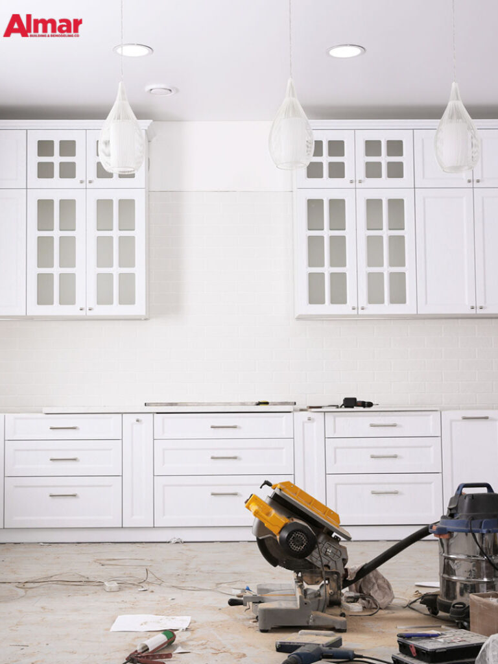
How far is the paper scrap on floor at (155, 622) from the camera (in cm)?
300.0
